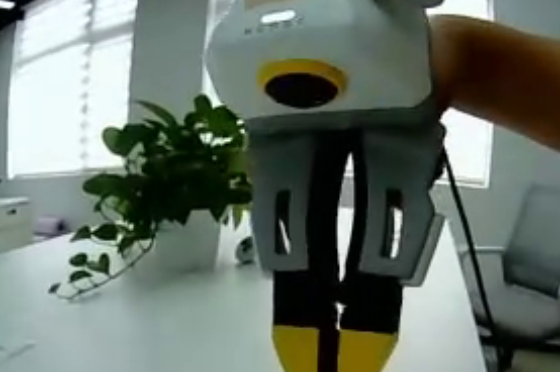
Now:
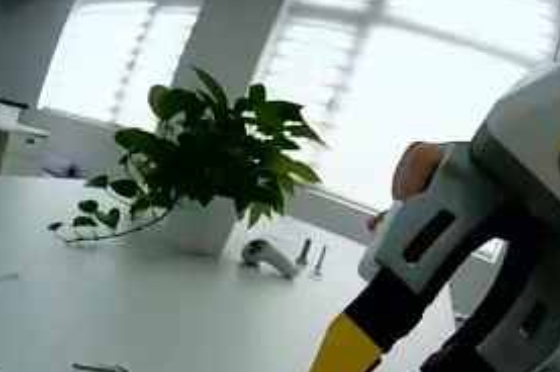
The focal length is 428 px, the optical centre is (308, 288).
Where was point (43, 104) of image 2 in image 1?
[13, 172]
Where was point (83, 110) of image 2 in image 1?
[54, 165]
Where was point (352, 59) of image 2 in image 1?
hidden
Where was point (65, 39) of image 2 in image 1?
[14, 105]
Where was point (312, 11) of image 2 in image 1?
hidden
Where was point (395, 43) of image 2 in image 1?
hidden
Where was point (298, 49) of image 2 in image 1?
hidden
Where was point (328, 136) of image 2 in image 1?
hidden
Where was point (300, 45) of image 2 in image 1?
hidden
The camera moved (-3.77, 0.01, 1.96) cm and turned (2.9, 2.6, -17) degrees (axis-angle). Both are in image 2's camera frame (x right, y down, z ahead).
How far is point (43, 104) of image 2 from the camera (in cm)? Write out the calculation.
In image 1: (13, 172)
Lens distortion: too large to triangulate
Estimated depth: about 319.4 cm
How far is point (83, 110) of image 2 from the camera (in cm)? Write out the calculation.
In image 1: (54, 165)
Lens distortion: too large to triangulate
Estimated depth: about 302.4 cm
